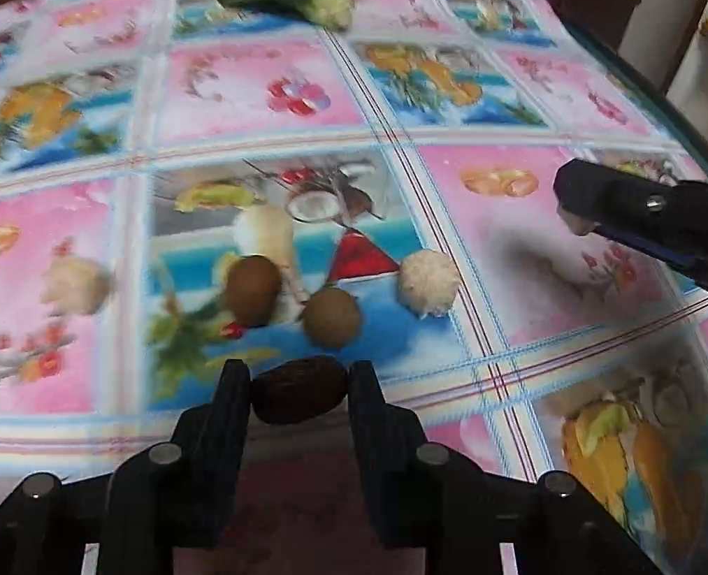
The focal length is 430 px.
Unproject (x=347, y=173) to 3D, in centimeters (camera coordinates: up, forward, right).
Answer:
(5.9, 21.7, -0.3)

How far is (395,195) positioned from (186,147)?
0.116 metres

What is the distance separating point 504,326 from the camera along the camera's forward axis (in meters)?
0.180

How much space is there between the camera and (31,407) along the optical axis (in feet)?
0.418

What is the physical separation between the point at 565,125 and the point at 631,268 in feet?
0.442

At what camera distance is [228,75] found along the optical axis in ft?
0.861

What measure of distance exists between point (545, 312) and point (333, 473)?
11.9 cm

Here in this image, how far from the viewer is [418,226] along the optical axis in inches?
8.05

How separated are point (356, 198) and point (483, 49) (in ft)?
0.839

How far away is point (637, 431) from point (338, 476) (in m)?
0.137

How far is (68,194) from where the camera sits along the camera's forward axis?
7.32 inches

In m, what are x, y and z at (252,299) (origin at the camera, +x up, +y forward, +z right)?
(-0.004, 0.150, -0.036)

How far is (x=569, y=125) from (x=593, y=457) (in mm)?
249

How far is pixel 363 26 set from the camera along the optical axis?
0.335 meters

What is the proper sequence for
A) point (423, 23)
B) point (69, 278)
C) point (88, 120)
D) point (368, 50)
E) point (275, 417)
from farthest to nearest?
point (423, 23) → point (368, 50) → point (88, 120) → point (69, 278) → point (275, 417)

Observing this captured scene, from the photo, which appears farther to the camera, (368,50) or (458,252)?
(368,50)

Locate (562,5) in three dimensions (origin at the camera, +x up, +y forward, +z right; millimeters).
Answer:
(893, 1068, 720)

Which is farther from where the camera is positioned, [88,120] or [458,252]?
[88,120]

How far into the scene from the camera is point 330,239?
0.632 feet

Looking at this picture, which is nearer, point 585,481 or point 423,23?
point 585,481

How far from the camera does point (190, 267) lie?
0.572 feet

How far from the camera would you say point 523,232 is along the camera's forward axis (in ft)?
0.701

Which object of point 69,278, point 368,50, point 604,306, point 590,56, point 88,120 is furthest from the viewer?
point 590,56
